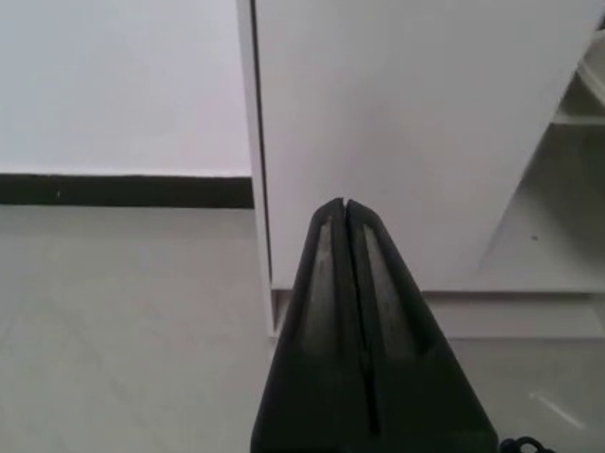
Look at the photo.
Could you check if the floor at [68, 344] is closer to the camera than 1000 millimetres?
Yes
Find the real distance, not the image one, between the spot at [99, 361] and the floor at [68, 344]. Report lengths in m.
About 0.051 metres
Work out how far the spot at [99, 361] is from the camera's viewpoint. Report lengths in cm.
About 57.3 centimetres
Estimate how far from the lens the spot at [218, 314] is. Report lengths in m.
About 0.614 metres
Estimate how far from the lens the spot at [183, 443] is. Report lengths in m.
About 0.513 metres
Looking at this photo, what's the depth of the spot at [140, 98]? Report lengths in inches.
About 23.8 inches
